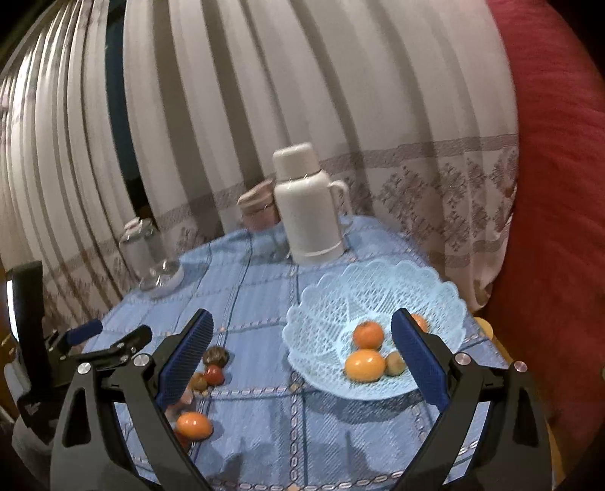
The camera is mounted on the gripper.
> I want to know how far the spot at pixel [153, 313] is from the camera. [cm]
46.1 centimetres
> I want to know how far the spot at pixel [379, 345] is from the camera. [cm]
24.6 centimetres
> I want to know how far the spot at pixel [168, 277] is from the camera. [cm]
55.3 centimetres
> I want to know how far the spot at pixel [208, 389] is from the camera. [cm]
25.9 centimetres
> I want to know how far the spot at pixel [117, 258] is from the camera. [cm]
63.6 centimetres
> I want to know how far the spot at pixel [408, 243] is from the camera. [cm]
49.0 centimetres
